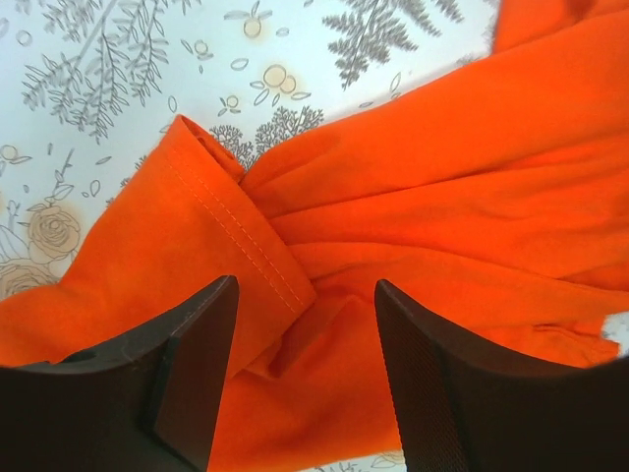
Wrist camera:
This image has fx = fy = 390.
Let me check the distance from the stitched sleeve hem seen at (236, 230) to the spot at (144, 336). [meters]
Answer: 0.08 m
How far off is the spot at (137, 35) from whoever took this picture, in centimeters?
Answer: 18 cm
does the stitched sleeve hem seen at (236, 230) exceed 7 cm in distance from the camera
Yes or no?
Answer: Yes
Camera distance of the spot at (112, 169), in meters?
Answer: 0.20 m
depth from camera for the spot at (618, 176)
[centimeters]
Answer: 19 cm
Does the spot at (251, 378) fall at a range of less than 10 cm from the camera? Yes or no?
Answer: No
